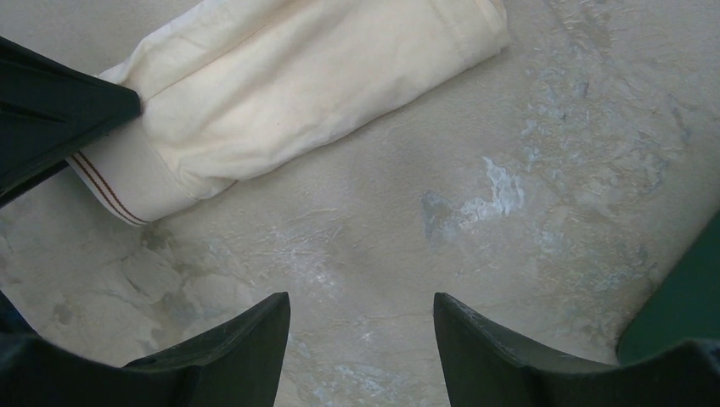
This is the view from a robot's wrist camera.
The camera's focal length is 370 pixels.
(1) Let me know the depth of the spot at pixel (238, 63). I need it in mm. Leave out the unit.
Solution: 183
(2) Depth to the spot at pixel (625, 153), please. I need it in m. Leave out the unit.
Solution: 0.19
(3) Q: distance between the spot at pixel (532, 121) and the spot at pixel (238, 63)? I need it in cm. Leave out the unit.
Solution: 15
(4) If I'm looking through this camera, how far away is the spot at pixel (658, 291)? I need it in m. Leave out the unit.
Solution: 0.20
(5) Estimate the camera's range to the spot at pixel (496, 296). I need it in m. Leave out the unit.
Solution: 0.21
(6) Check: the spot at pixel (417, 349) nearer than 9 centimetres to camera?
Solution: No.
